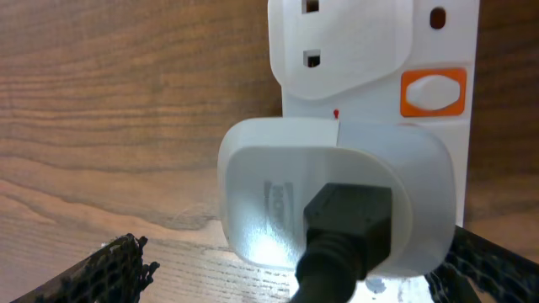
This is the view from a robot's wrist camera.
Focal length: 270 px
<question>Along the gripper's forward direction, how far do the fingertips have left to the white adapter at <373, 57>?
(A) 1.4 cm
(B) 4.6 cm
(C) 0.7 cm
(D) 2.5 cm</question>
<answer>D</answer>
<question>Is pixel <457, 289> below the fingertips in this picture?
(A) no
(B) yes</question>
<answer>B</answer>
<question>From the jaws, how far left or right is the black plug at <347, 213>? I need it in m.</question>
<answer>Right: 0.016 m</answer>
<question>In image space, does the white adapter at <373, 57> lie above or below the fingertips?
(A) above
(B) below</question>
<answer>A</answer>
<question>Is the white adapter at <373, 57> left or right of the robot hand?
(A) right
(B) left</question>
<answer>A</answer>
